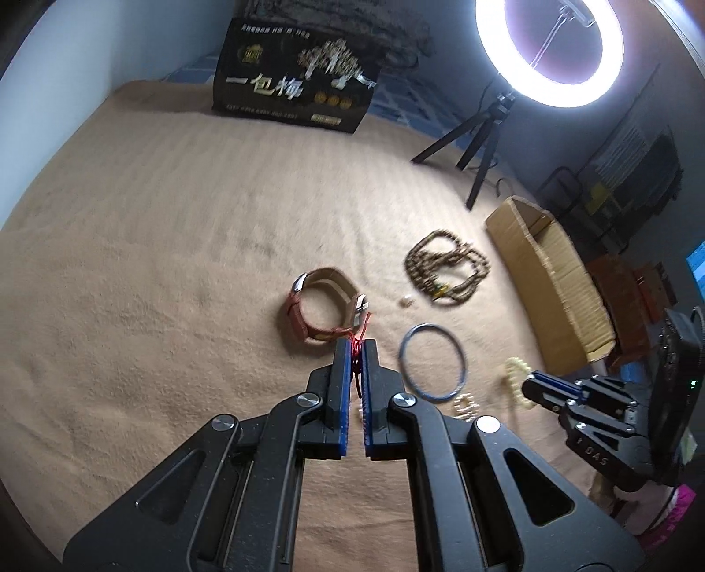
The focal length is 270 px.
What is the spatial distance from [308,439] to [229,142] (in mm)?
330

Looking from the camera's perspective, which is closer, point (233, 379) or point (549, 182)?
point (233, 379)

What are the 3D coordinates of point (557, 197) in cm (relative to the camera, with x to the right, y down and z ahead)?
(160.4, -62.9, 161.3)

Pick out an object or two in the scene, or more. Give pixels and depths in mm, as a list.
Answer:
- black printed box [295,88]: 304 mm
- tan blanket [154,264]: 170 mm
- tripod [502,109]: 303 mm
- brown-strap watch [324,308]: 207 mm

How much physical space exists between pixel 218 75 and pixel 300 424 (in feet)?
1.298

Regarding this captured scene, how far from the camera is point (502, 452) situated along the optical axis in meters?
0.048

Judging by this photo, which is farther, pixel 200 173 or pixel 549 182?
pixel 549 182

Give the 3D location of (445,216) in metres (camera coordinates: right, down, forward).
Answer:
(0.125, -0.083, 0.345)

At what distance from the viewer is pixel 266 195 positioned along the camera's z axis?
25.0cm

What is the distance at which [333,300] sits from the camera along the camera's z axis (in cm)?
21.4

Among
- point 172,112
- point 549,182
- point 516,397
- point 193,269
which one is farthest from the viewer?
point 549,182

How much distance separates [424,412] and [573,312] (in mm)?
443

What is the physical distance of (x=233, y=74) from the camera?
25.8 centimetres

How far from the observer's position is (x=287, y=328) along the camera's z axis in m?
0.188

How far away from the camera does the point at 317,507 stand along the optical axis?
12.4 centimetres

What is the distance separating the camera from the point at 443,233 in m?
0.312

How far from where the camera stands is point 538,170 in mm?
1572

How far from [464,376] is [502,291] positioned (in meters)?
0.144
